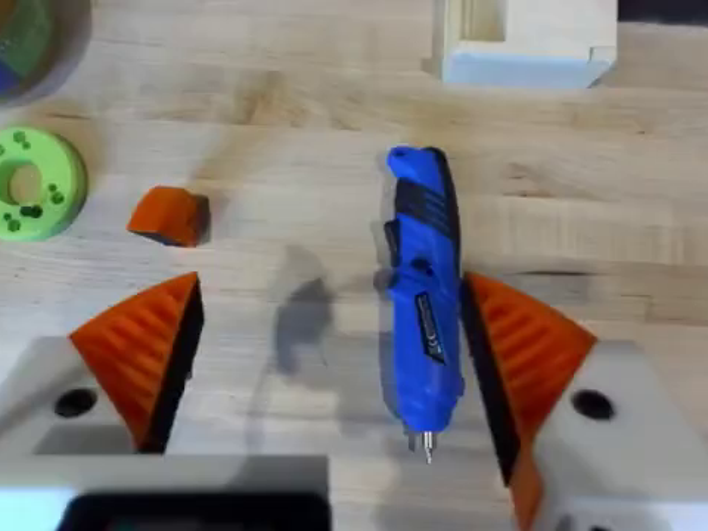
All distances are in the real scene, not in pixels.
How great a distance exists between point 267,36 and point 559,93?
0.780 ft

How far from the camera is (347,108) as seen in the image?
16.89 inches

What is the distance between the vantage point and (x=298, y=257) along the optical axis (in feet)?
1.37

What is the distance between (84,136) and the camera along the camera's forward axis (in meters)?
0.42

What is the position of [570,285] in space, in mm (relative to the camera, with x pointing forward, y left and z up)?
(424, -165, -15)

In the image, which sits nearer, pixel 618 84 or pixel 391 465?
pixel 391 465

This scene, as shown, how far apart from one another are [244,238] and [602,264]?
0.28 m

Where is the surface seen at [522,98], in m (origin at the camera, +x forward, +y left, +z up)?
(0.434, -0.133, 0.133)

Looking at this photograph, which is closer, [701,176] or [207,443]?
[207,443]

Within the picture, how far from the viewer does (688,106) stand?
0.44 m

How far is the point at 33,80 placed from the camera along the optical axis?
41.1 centimetres

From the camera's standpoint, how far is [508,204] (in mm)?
428

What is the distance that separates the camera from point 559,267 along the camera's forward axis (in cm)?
42.5

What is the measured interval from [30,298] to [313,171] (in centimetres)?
24.3

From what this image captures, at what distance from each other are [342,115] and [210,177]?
0.12m

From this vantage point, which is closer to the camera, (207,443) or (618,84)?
(207,443)

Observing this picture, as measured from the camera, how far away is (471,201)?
42.7 cm
